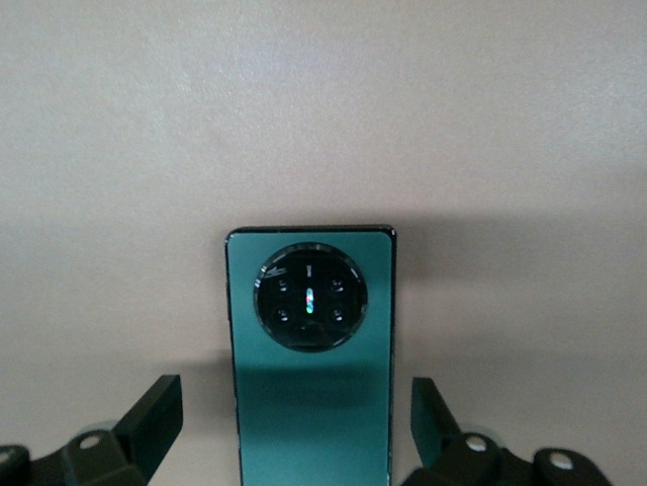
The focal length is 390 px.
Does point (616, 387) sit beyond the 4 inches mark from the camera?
yes

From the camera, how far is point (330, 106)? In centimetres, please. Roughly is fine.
16

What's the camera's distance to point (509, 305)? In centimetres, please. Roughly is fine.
17

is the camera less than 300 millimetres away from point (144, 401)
yes

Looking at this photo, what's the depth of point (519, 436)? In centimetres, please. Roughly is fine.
19

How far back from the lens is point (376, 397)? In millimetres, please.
173

